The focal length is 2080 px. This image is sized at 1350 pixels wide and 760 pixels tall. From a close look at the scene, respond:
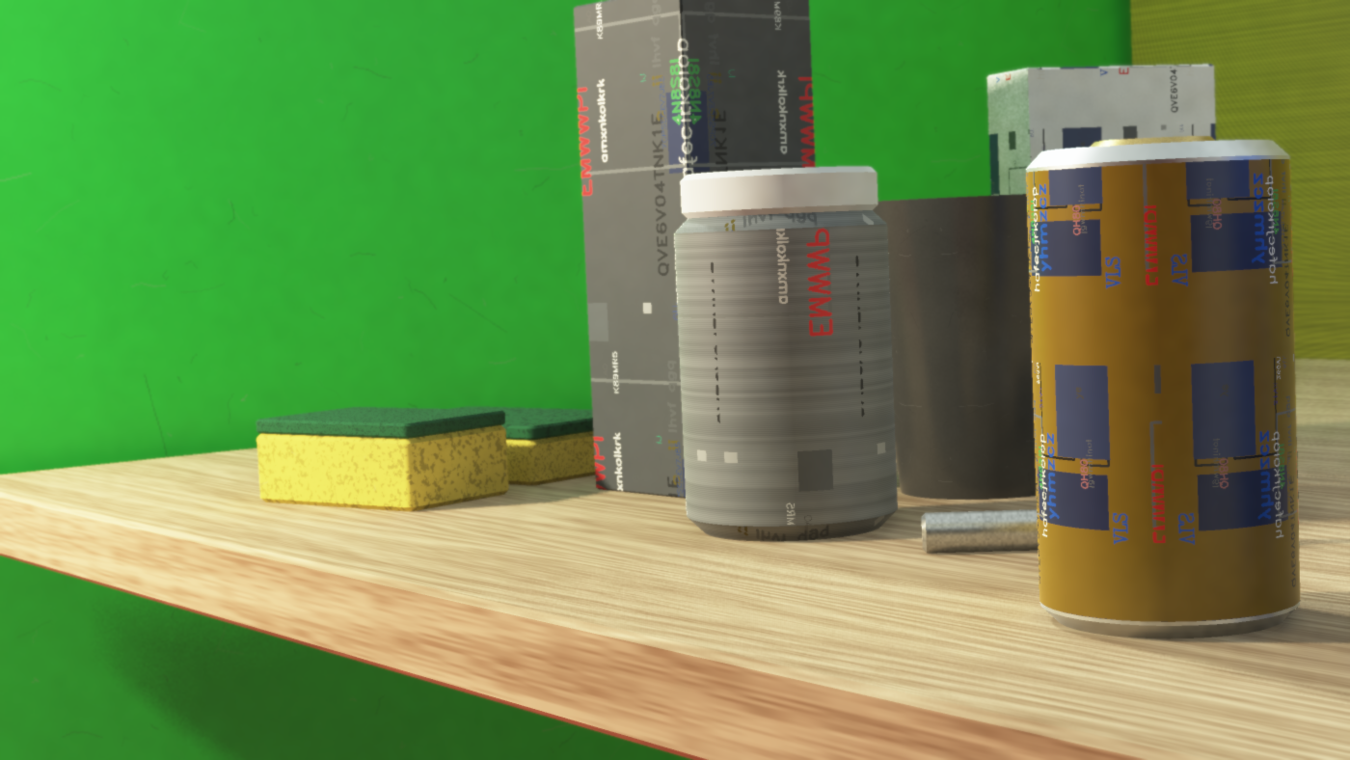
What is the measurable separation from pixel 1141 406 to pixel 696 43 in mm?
351

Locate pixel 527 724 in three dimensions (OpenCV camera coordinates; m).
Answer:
(-0.089, 0.208, 1.256)

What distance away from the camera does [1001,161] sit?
0.93m

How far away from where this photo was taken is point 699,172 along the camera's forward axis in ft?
2.68

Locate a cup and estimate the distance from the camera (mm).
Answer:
(961, 346), 777 mm

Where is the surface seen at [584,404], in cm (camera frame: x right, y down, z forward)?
(-5.5, 1.5, 127.3)

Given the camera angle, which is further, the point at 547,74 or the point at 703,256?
the point at 547,74

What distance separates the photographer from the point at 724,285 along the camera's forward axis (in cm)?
69.8

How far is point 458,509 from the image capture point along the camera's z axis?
82.6 centimetres

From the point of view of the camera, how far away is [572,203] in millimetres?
1263

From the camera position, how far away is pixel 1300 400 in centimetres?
113.1

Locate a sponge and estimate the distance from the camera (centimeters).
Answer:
[383, 457], 82.9 centimeters

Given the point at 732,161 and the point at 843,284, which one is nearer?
the point at 843,284

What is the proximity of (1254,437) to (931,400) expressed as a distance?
11.03 inches

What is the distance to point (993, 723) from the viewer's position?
17.48 inches

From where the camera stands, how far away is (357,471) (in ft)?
2.75

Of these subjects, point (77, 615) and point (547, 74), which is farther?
point (547, 74)

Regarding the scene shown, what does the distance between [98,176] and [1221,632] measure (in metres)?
0.74

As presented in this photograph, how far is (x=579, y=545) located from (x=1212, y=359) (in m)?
0.27
